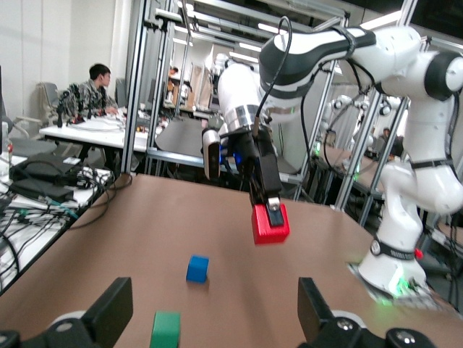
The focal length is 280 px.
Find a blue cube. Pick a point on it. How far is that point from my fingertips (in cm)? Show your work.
Where the fingertips would meet: pixel (216, 283), depth ≈ 16.4 cm
Blue cube: pixel (197, 273), depth ≈ 73.9 cm
Ahead = object depth − fingertip depth = 73.9 − 16.4 = 57.5 cm
Right of the fingertips ≈ -8.6 cm
Down from the fingertips ≈ 19.2 cm
Straight-line distance = √(ahead² + right² + down²) = √(57.5² + (-8.6)² + 19.2²) = 61.2 cm
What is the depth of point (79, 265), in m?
0.70
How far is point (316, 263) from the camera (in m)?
0.97
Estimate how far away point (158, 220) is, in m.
1.02
